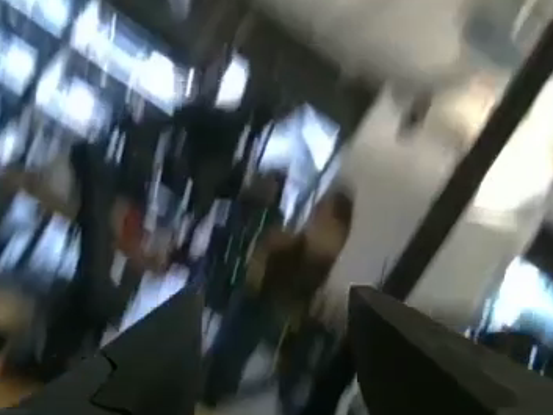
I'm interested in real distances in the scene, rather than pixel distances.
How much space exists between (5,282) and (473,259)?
3261 mm

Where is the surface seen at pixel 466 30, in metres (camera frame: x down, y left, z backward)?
(-1.184, -1.259, -3.517)

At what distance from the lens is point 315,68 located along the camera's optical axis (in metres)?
3.725

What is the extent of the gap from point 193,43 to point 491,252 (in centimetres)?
273.4

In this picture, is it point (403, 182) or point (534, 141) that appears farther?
point (403, 182)

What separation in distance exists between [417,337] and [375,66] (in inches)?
149.65

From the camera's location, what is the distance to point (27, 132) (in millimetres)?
3600

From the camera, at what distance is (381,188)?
3802 mm

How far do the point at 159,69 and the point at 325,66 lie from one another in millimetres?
1204

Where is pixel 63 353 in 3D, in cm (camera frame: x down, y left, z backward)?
(19.8, 29.0, -66.2)

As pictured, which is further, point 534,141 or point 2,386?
point 534,141

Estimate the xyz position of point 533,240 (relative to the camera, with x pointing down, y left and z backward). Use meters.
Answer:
(0.252, -1.936, -3.991)

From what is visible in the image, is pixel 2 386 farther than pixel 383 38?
No

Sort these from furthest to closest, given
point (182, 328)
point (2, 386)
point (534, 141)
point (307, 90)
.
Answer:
point (307, 90) > point (534, 141) > point (2, 386) > point (182, 328)

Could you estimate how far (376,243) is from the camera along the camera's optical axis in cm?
377.9

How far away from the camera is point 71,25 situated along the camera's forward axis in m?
3.569

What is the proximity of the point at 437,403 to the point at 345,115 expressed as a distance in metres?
3.806

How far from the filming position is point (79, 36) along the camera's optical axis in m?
3.583

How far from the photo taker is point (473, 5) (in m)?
3.406

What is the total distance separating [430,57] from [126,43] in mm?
2155

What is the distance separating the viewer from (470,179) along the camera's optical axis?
2.497 feet

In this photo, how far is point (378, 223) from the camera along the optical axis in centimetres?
379.0

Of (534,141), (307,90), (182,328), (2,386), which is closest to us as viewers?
(182,328)
